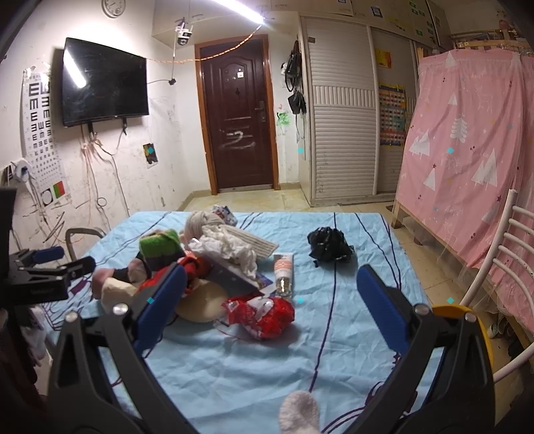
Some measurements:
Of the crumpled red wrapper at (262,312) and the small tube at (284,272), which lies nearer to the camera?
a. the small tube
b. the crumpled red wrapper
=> b. the crumpled red wrapper
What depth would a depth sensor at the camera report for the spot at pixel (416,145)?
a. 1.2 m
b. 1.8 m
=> a. 1.2 m
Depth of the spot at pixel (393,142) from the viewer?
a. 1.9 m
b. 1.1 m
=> a. 1.9 m
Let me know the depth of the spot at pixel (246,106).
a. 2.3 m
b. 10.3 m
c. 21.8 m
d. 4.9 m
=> a. 2.3 m
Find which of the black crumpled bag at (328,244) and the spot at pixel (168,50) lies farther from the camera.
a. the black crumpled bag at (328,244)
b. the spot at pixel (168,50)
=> b. the spot at pixel (168,50)
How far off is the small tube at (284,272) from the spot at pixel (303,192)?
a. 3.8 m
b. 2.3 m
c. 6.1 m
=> b. 2.3 m
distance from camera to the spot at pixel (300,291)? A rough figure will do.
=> 0.2 m
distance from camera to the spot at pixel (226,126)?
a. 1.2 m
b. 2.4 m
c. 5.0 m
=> b. 2.4 m
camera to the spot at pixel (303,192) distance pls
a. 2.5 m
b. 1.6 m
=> a. 2.5 m
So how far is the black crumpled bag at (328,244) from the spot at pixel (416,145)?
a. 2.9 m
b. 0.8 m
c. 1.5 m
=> c. 1.5 m
